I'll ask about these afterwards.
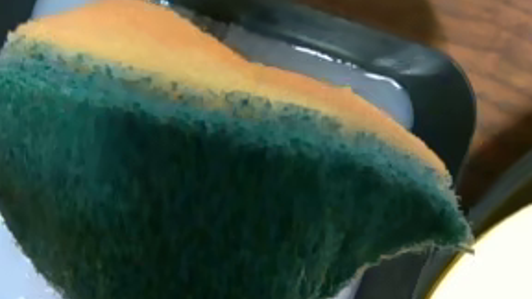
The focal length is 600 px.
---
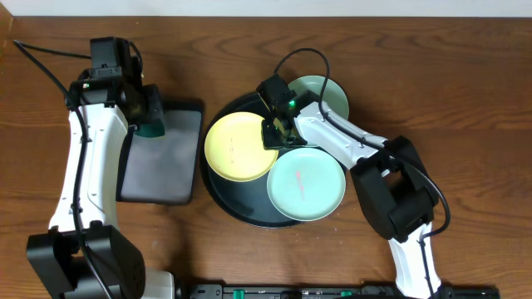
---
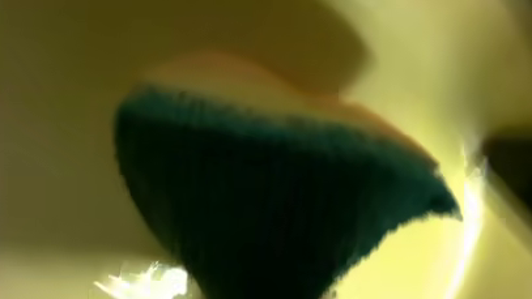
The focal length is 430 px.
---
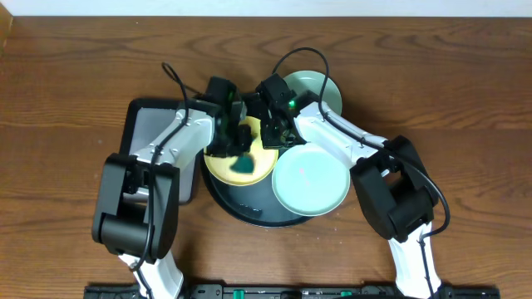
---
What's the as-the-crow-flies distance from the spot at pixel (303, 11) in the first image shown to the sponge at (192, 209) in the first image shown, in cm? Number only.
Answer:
17.2
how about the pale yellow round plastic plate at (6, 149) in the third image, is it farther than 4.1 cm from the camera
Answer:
yes
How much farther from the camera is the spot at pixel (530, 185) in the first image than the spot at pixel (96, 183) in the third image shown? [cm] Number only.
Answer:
17.7
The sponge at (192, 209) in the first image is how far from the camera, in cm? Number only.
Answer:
6.7
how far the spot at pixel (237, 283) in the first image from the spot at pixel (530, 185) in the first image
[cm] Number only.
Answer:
23.0
